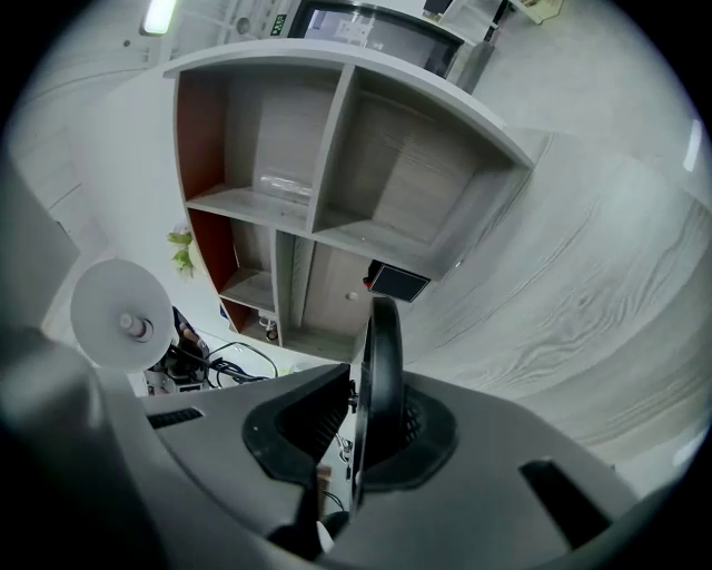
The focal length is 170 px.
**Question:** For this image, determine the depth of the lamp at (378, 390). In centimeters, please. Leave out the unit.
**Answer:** 6.8

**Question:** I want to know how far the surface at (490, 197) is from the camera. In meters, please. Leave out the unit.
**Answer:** 0.230

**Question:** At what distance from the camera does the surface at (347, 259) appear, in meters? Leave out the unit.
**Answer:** 0.487

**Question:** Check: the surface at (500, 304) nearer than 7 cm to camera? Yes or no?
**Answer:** no

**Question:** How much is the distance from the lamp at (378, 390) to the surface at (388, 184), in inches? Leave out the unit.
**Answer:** 14.5

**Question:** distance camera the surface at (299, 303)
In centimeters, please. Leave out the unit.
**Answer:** 65.2

